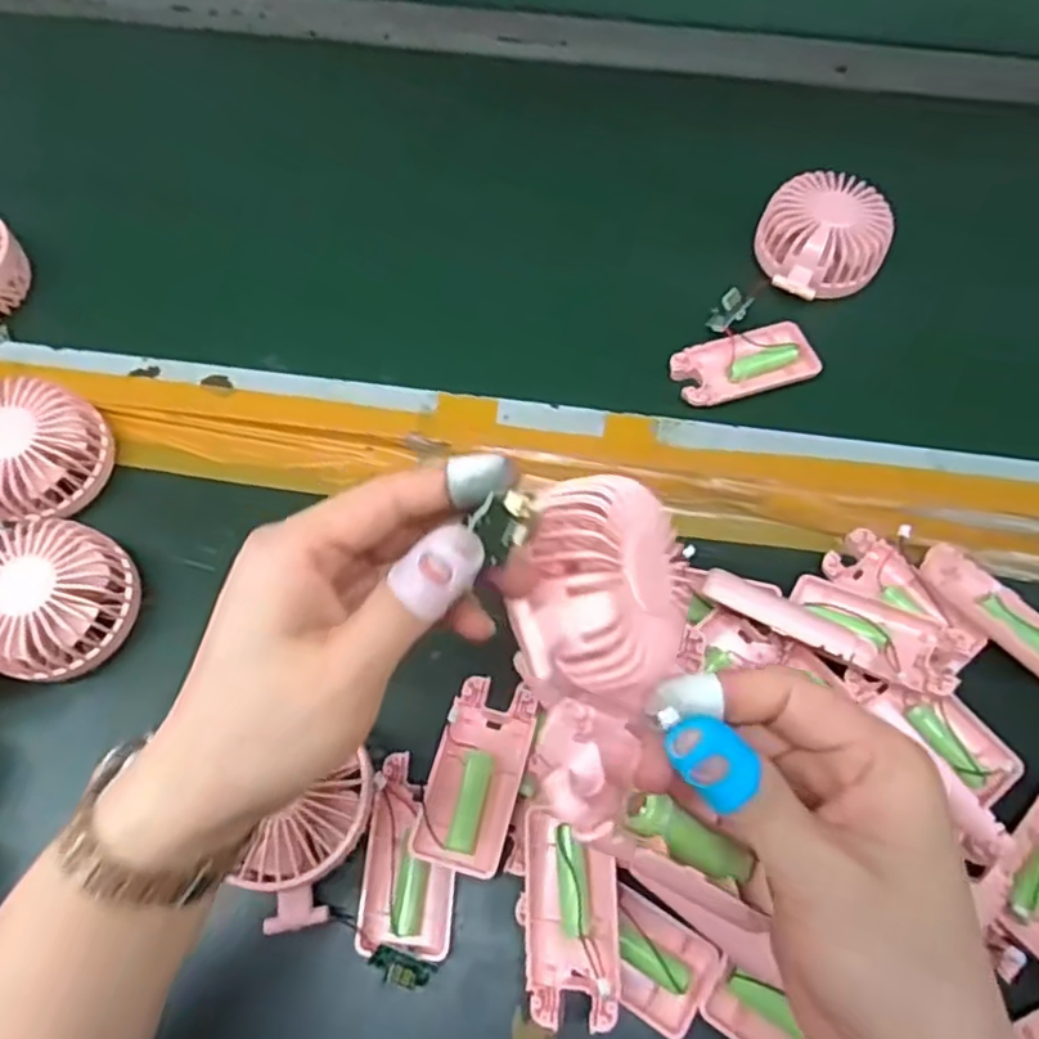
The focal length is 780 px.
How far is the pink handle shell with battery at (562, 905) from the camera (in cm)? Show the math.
Opposite edges: (546, 811), (553, 1031)
Physical size ≈ 10.6 cm
Size in pixels = √((553 − 546)² + (1031 − 811)²) = 220 px
Distance from the camera = focal length × physical size / size in pixels = 780 × 10.6 / 220 = 37.6 cm
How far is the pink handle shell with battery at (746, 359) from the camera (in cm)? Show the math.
Opposite edges: (671, 380), (809, 343)
Physical size ≈ 9.5 cm
Size in pixels = √((809 − 671)² + (380 − 343)²) = 143 px
Distance from the camera = focal length × physical size / size in pixels = 780 × 9.5 / 143 = 51.8 cm
